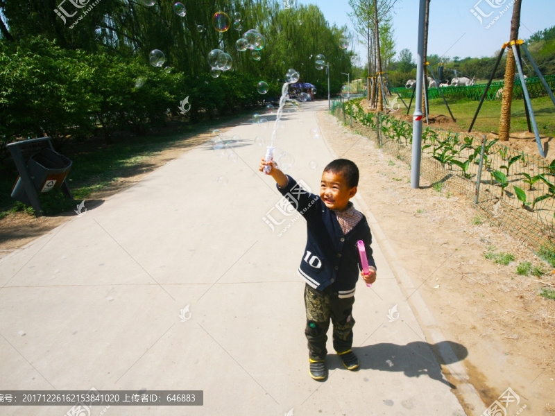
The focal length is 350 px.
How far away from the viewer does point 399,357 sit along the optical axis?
2.86 metres

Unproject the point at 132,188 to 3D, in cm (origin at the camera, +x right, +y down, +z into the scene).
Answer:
(-352, -47, 867)

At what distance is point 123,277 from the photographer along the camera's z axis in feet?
14.5

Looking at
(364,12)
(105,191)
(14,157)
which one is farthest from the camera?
(364,12)

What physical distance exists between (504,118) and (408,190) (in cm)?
545

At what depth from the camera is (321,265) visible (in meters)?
2.46

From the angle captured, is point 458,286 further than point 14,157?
No

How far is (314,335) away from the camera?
8.70 feet

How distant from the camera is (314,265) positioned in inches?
98.1

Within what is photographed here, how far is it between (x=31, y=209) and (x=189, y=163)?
16.2 ft

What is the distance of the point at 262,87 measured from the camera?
257 inches

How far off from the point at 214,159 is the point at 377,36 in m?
14.3

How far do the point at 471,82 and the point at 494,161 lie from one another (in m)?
39.8

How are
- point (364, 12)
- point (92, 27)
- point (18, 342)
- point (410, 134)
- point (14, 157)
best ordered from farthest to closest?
point (364, 12)
point (92, 27)
point (410, 134)
point (14, 157)
point (18, 342)

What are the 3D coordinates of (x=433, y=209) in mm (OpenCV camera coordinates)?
(2693, 30, 5917)

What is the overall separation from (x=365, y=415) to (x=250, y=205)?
4.83m

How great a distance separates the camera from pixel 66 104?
32.6 feet

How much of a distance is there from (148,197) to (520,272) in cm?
687

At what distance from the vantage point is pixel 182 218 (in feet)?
20.7

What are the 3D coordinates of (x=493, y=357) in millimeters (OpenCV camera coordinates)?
(1751, 1210, 2768)

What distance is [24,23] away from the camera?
48.2 ft

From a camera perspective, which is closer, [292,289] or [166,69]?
[292,289]

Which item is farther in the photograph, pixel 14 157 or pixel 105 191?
pixel 105 191
